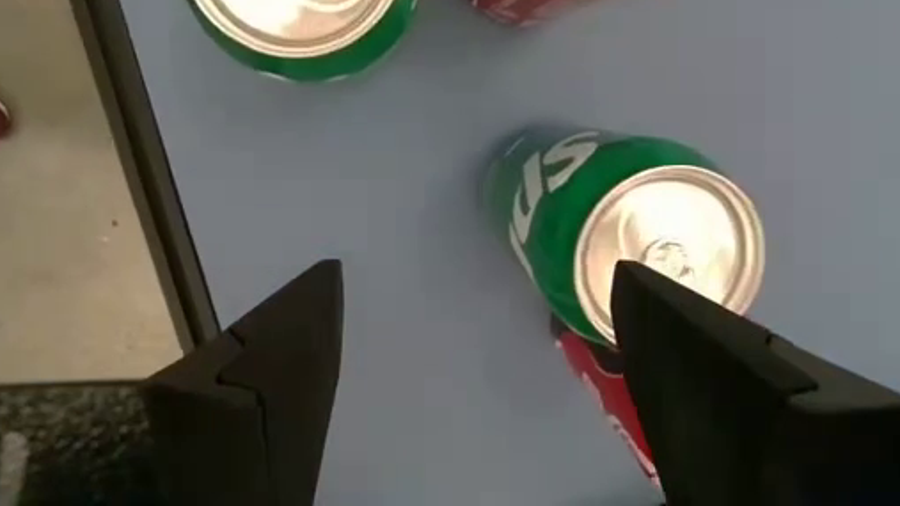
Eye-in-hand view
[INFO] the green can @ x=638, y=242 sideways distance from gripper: 0.045m right
